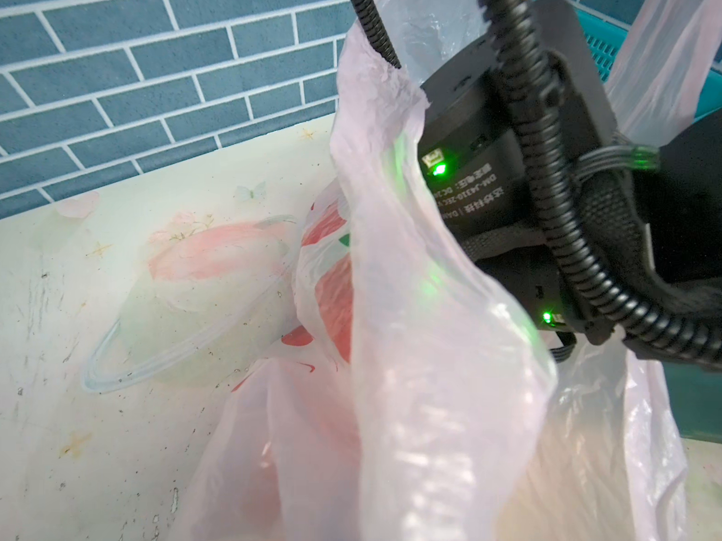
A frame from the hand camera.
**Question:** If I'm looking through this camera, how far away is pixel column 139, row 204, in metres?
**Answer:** 0.416

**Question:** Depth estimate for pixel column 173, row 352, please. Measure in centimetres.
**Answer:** 30.1

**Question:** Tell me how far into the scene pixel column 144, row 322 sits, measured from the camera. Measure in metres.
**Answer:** 0.319

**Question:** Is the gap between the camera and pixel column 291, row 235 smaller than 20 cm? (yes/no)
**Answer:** No

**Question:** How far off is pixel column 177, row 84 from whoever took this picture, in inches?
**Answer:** 17.1

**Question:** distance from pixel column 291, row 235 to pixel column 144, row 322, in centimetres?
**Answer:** 18.3

